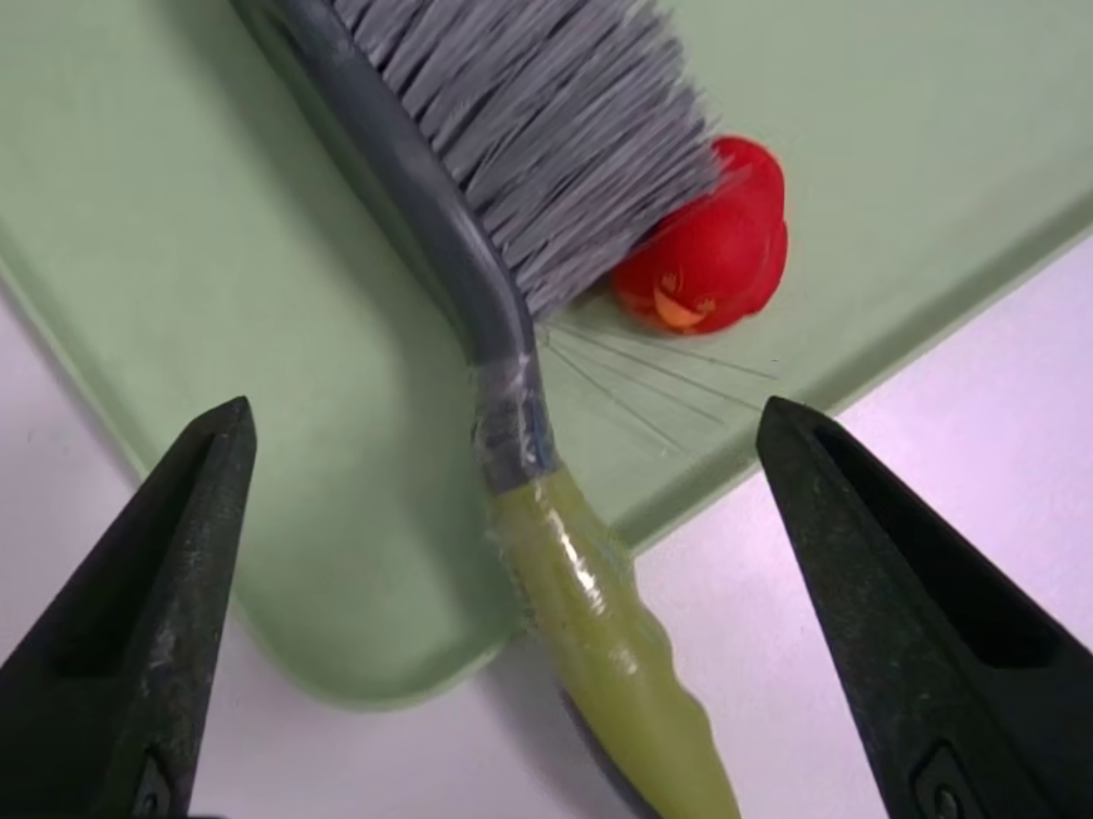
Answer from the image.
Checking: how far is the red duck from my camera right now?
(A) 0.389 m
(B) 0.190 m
B
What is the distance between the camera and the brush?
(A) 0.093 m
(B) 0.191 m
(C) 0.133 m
B
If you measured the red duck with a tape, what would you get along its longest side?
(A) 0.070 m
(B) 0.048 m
B
